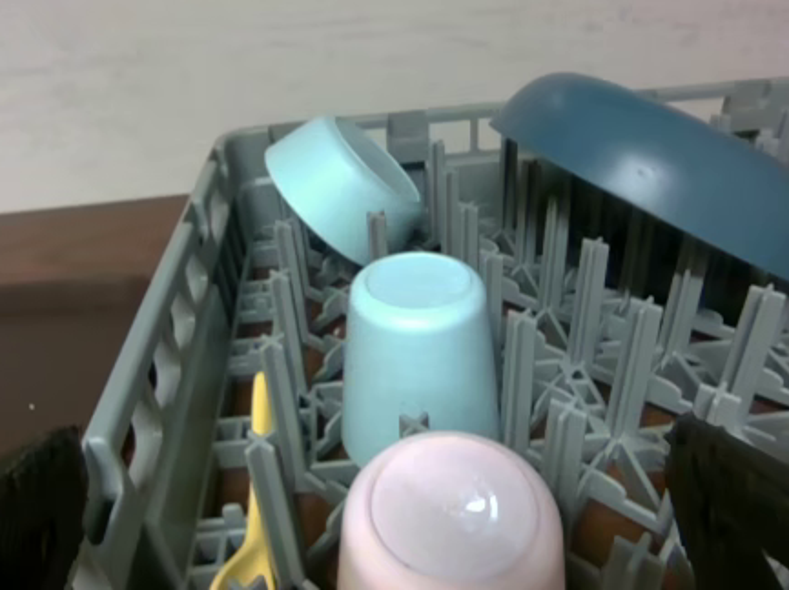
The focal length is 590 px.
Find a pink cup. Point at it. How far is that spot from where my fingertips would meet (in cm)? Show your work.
Where the fingertips would meet: at (363, 476), depth ≈ 9.5 cm
Pink cup: at (452, 516), depth ≈ 15.2 cm
Ahead = object depth − fingertip depth = 15.2 − 9.5 = 5.7 cm
Right of the fingertips ≈ 2.3 cm
Down from the fingertips ≈ 3.1 cm
Straight-line distance = √(ahead² + right² + down²) = √(5.7² + 2.3² + 3.1²) = 6.9 cm
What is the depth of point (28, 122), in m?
0.572
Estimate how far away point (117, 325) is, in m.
0.418
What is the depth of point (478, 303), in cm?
23.5
